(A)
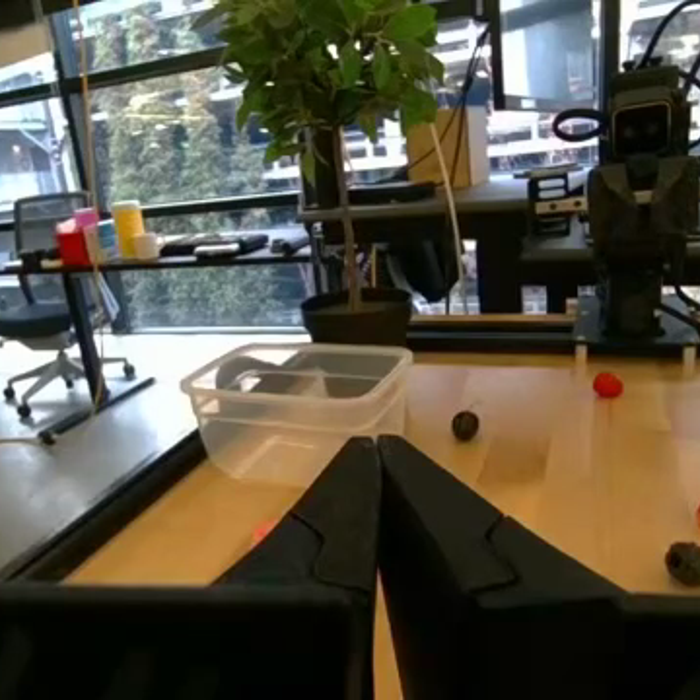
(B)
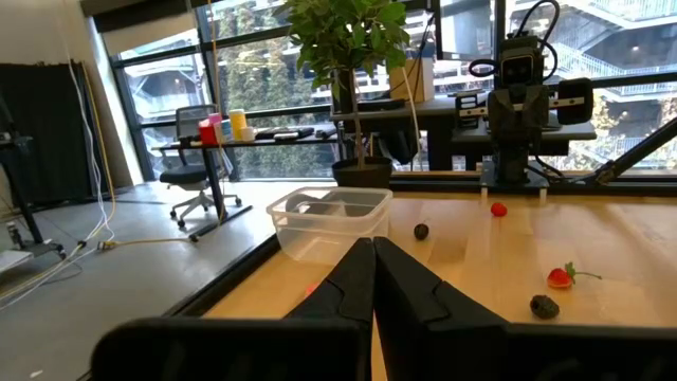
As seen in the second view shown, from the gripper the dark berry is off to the right.
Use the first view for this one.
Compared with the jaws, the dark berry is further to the right in the image.
